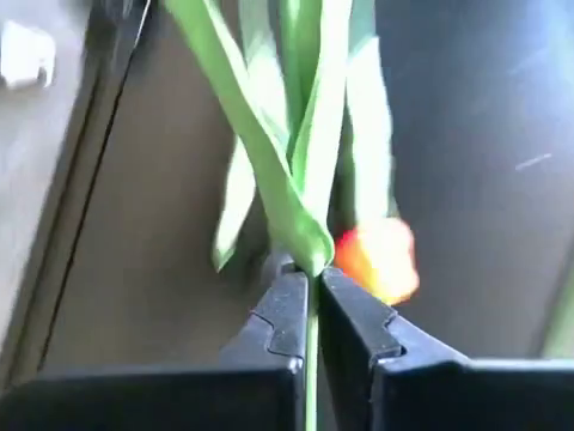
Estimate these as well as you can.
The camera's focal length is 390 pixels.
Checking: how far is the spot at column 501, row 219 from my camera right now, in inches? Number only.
9.6

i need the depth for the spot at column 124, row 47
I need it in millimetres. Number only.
206

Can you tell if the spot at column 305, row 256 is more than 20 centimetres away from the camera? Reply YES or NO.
NO

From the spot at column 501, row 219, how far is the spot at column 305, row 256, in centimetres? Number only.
18.9

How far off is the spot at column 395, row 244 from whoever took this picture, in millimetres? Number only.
199

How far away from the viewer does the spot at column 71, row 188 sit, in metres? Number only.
0.203

